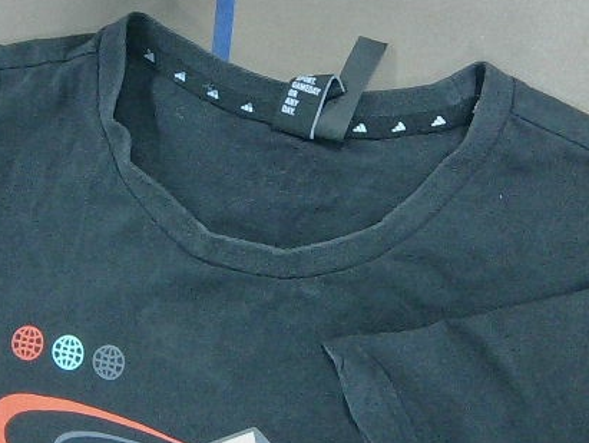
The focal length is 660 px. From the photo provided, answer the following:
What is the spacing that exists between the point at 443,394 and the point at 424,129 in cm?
12.4

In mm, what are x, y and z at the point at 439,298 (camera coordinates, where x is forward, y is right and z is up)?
(321, 69, -36)

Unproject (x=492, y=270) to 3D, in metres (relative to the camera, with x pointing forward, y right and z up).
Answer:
(0.318, 0.093, -0.023)

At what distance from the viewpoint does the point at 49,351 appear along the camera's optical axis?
348 millimetres

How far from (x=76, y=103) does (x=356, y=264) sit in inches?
6.69

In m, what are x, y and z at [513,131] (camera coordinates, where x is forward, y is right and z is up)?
(0.313, 0.103, 0.043)

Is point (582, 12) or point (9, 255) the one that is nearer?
point (582, 12)

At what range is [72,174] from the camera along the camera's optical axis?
0.349 m

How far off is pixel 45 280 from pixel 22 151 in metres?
0.071

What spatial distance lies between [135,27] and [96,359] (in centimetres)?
17.4

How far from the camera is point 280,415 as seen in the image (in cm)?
33.2

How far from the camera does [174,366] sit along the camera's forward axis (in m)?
0.339

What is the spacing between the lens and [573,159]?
0.313m

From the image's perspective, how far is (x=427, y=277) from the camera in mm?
322

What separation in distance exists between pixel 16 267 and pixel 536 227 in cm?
26.6

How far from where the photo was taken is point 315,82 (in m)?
0.324

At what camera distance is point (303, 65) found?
13.32 inches

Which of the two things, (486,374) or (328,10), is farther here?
(328,10)

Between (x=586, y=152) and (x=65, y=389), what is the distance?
283 millimetres

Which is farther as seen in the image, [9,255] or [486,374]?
[9,255]

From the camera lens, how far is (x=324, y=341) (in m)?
0.328
